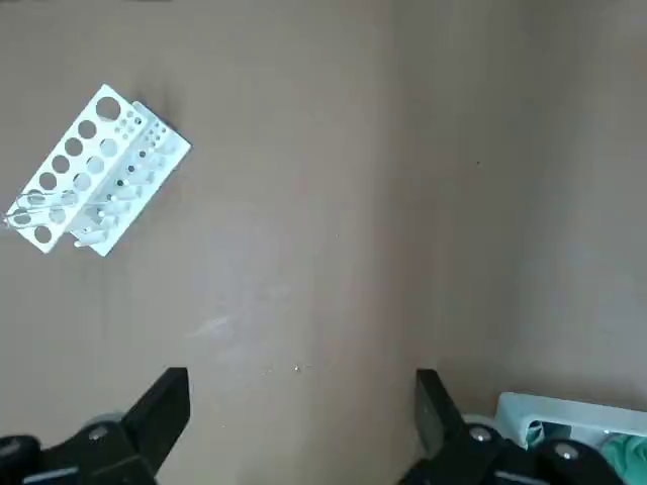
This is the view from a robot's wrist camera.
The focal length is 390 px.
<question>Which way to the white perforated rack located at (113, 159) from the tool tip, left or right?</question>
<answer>left</answer>
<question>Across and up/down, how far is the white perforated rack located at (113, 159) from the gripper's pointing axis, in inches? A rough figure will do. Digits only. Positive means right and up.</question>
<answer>(-10, 5)</answer>
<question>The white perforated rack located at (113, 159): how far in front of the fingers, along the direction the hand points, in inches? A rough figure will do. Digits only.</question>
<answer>14</answer>
